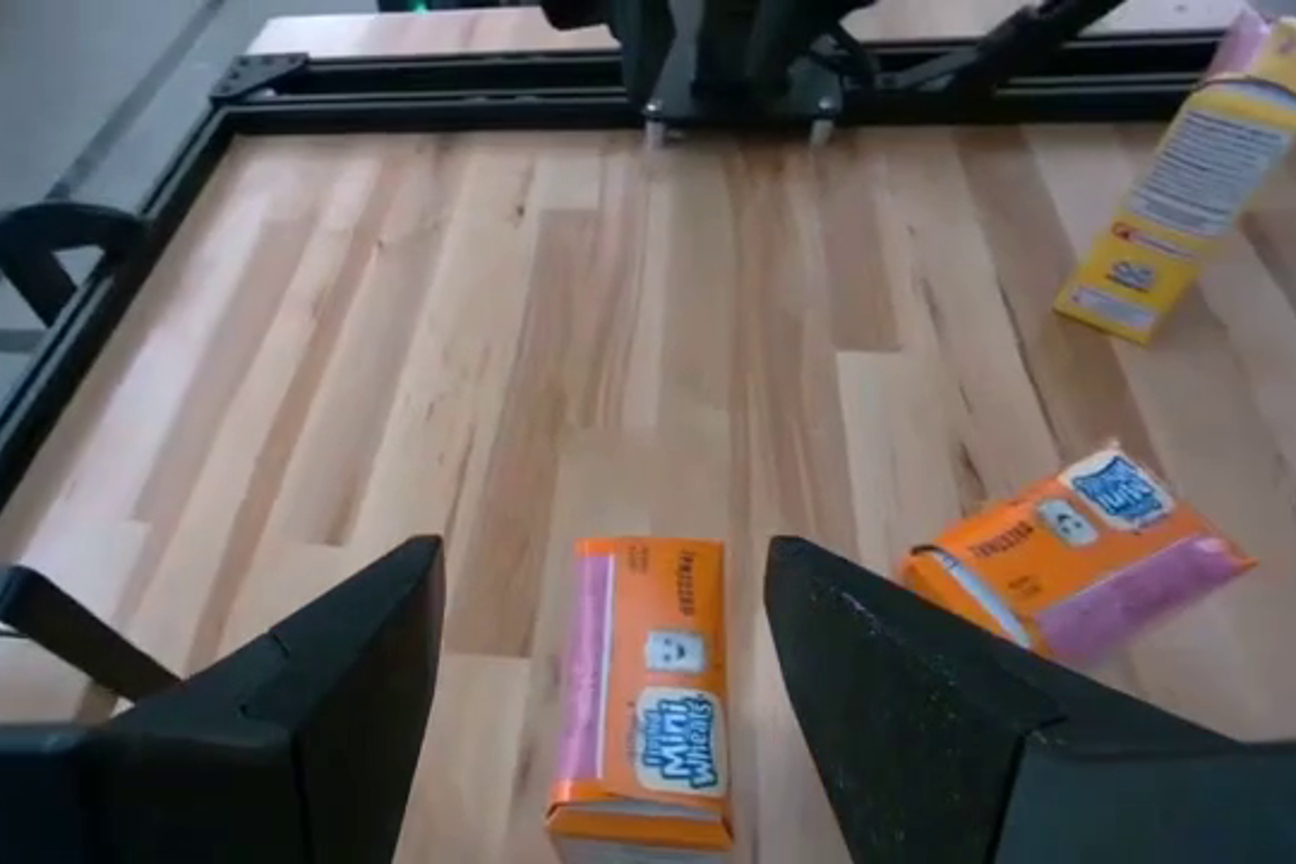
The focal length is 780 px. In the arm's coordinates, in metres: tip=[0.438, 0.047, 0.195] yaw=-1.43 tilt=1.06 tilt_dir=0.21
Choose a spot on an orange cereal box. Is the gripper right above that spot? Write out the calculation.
Orange cereal box: at (1086, 555)
Spot straight below the gripper: (635, 753)
Error right in the image ≈ 0.112 m
Error up in the image ≈ 0.043 m
Image right, in the arm's axes = (cos(yaw), sin(yaw)) = (cos(-1.43), sin(-1.43)) = (0.140, -0.990)
Image up, in the arm's axes = (-sin(yaw), cos(yaw)) = (0.990, 0.140)
Move = error right × image right + error up × image up = 0.112 × (0.140, -0.990) + 0.043 × (0.990, 0.140) = (0.058, -0.105) m
New position = tip + move = (0.438, 0.047) + (0.058, -0.105) = (0.496, -0.058) m
Distance to move = √(0.058² + (-0.105)²) = 0.120 m
Lined up (within 0.02 m)? 0.120 ≥ 0.02, so no
